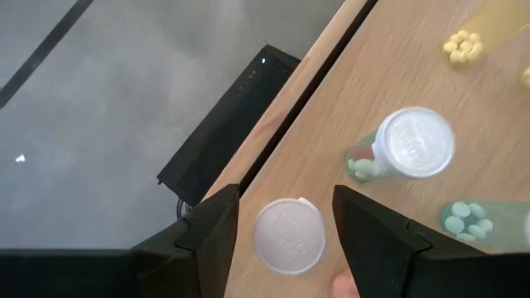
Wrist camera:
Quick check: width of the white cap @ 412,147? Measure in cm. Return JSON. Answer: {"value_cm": 2.7}
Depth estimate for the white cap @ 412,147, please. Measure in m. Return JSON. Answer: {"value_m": 0.094}
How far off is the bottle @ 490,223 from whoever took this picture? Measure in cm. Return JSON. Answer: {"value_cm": 13.9}
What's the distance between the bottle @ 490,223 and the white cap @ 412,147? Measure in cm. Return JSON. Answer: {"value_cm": 8.9}
